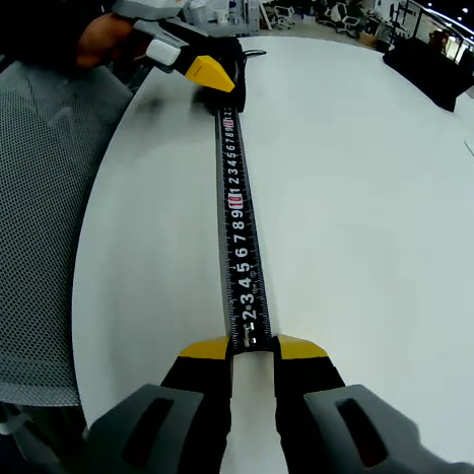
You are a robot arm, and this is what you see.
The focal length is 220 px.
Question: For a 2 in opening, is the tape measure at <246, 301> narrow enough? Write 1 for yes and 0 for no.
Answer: 1

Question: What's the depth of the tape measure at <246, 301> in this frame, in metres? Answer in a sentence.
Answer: In camera coordinates, the tape measure at <246, 301> has a depth of 0.121 m.

